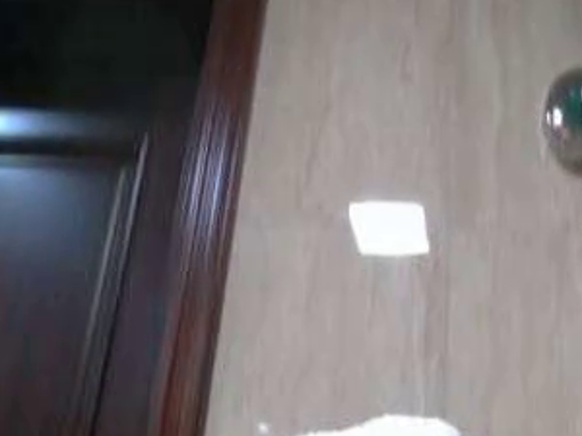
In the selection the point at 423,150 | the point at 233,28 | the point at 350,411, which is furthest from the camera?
the point at 233,28

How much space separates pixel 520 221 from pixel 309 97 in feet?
0.945

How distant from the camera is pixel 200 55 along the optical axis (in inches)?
38.23

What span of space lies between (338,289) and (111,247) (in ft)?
1.172

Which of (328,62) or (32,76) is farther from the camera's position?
(32,76)

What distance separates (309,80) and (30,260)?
42.6 cm

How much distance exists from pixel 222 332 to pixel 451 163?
29.7cm

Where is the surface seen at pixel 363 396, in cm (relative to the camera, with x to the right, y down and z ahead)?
(7.5, 13.9, 64.4)

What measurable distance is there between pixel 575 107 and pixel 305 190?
318 mm

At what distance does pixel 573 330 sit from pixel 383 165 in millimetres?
261

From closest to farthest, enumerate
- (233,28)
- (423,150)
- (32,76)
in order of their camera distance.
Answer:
(423,150)
(233,28)
(32,76)

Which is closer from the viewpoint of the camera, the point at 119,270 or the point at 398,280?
the point at 398,280

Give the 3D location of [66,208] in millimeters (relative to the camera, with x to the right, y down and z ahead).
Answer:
(-304, -6, 945)

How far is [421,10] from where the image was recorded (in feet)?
2.702

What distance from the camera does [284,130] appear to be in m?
0.798

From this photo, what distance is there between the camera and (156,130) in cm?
95.3

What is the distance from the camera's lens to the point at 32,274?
3.004ft

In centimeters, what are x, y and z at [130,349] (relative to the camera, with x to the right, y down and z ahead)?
(-19.9, 12.8, 83.7)

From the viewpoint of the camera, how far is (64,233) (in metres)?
0.930

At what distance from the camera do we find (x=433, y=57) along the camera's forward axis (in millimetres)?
791

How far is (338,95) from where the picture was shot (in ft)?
2.626

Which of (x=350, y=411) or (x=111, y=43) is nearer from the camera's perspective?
(x=350, y=411)

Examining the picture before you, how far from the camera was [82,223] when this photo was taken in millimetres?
929
